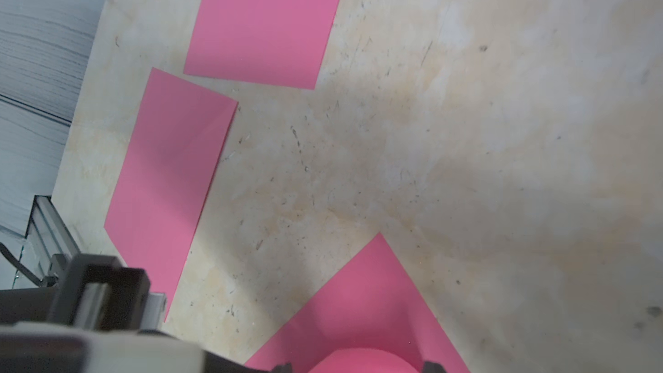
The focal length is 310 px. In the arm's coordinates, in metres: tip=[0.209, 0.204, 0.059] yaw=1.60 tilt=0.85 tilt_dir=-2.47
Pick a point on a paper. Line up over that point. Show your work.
Paper: at (184, 114)
Spot straight below the gripper: (424, 334)
Offset right in the image ≈ -0.225 m
Offset up in the image ≈ 0.150 m
Image right, in the arm's axes = (cos(yaw), sin(yaw)) = (cos(1.60), sin(1.60)) = (-0.029, 1.000)
Image up, in the arm's axes = (-sin(yaw), cos(yaw)) = (-1.000, -0.029)
Move = offset right · image right + offset up · image up = -0.225 · (-0.029, 1.000) + 0.150 · (-1.000, -0.029) = (-0.143, -0.229) m
Goal = tip + move = (0.209, 0.204) + (-0.143, -0.229) = (0.066, -0.025) m
Length of the move = √((-0.143)² + (-0.229)²) = 0.270 m
Lined up before the move (within 0.02 m)? 0.270 ≥ 0.02, so no
